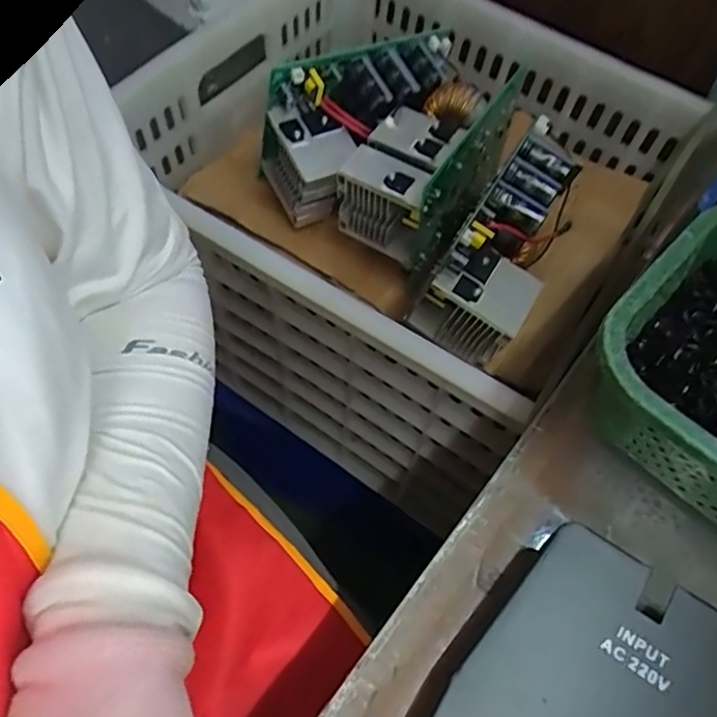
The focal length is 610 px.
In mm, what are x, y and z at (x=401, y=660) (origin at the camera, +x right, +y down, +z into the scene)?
(19, 134, 270)

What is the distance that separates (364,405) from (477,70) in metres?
0.47

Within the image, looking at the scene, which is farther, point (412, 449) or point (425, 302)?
point (412, 449)

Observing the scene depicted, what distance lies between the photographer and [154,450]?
270mm

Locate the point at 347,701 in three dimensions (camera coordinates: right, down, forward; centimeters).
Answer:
(-0.5, 14.8, 26.3)

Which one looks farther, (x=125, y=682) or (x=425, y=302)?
(x=425, y=302)

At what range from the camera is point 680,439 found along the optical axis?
10.24 inches

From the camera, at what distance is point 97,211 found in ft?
0.86

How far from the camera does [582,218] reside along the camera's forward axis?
65.0 cm

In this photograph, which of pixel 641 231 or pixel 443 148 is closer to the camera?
pixel 443 148

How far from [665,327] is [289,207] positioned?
313 mm

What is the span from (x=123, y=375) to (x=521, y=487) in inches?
8.17

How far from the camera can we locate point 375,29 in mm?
800

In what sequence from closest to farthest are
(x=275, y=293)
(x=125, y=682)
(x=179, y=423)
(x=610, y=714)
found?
1. (x=125, y=682)
2. (x=610, y=714)
3. (x=179, y=423)
4. (x=275, y=293)

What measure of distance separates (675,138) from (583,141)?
11.8 cm

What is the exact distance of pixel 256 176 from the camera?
0.57 metres

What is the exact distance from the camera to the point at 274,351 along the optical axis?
64.1 centimetres

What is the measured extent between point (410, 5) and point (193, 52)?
284 millimetres

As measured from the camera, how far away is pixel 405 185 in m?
0.43

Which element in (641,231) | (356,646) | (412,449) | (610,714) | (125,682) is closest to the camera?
(125,682)

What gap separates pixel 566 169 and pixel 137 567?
0.40 m

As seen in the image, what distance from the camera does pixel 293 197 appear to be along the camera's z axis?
1.636 feet

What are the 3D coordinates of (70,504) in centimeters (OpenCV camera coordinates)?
(-11.9, 6.0, 25.2)
